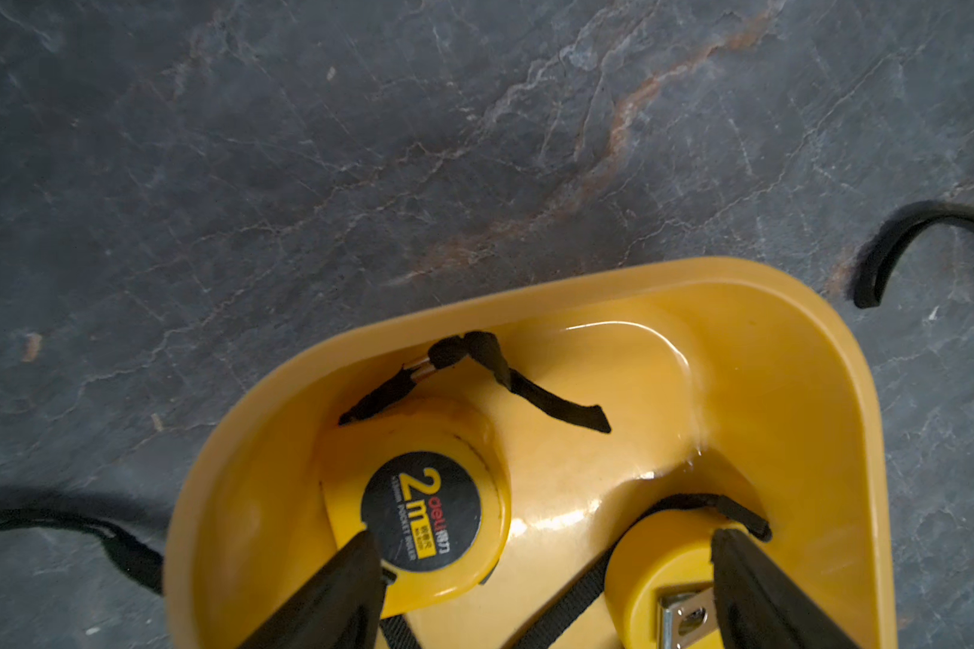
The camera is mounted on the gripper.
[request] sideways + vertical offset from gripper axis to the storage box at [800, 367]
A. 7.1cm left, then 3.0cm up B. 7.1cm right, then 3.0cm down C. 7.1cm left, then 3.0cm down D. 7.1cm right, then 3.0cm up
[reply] D
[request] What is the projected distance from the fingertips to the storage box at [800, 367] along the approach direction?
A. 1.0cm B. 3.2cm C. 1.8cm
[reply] B
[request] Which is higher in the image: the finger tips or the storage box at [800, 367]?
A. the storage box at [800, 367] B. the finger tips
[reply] A
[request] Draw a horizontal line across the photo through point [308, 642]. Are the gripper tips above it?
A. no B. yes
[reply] B
